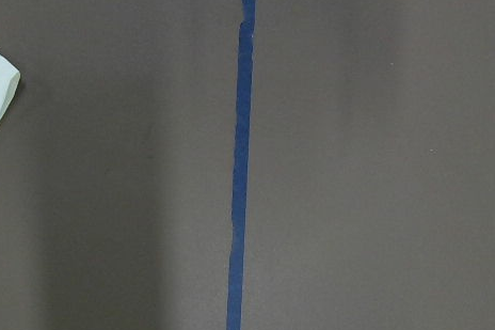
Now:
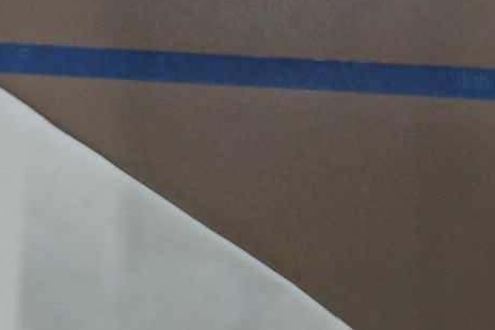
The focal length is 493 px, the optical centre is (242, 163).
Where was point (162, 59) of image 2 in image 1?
out of view
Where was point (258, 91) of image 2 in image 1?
out of view
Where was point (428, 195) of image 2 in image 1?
[50, 2]
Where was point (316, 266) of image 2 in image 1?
out of view
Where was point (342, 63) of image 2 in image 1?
out of view
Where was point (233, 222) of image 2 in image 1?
out of view
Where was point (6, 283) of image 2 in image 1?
out of view
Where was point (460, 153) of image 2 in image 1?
out of view
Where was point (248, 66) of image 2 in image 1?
out of view
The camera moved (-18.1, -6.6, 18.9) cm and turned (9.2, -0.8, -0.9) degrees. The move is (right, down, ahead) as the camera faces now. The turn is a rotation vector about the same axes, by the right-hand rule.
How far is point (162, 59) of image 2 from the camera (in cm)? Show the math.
In image 1: out of view, so can't triangulate
Depth ≈ 16.1 cm
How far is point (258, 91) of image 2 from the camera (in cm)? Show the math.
In image 1: out of view, so can't triangulate
Depth ≈ 16.0 cm
